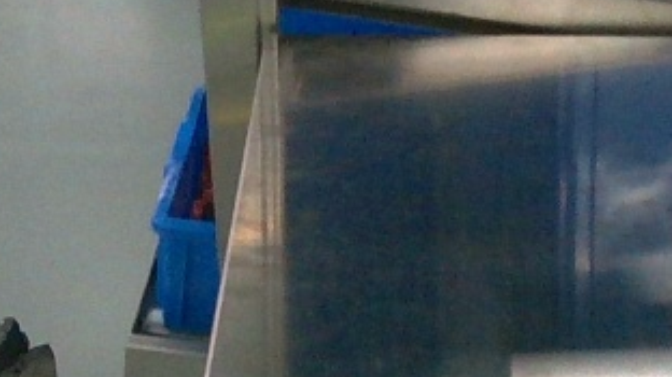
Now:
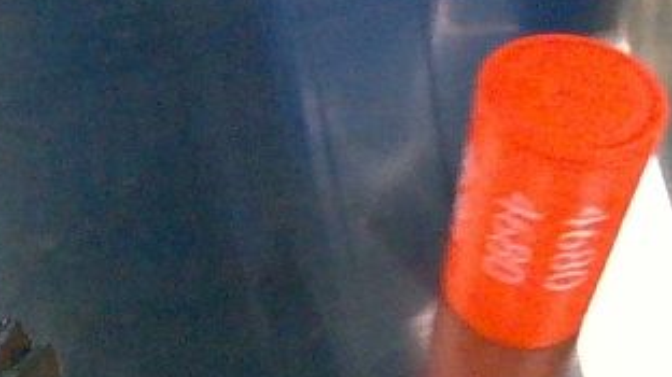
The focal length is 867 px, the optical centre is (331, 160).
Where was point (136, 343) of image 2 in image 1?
[548, 242]
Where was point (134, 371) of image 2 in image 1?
[549, 252]
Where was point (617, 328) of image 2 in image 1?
out of view
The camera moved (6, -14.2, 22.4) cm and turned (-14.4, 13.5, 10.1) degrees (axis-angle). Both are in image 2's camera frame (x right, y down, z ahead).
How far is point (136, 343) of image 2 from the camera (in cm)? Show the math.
In image 1: (548, 242)
Lens distortion: small
Corrected for the turn = (548, 242) rotated by (14.4, -13.5, -10.1) degrees = (332, 3)
Shift in y = 3 - 343 = -340 px
Pixels from centre = 3 - 160 = -157 px
Depth = (focal length × move down - pixels from centre × move ahead) / shift = (867 × (-14.2) - (-157) × 22.4) / (-340) = (-12311.4 - (-3516.8)) / (-340) = -8794.6 / (-340) = 25.9 cm
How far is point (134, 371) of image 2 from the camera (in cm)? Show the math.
In image 1: (549, 252)
Lens distortion: small
Corrected for the turn = (549, 252) rotated by (14.4, -13.5, -10.1) degrees = (335, 12)
Shift in y = 12 - 371 = -359 px
Pixels from centre = 12 - 160 = -148 px
Depth = (focal length × move down - pixels from centre × move ahead) / shift = (867 × (-14.2) - (-148) × 22.4) / (-359) = (-12311.4 - (-3315.2)) / (-359) = -8996.2 / (-359) = 25.1 cm
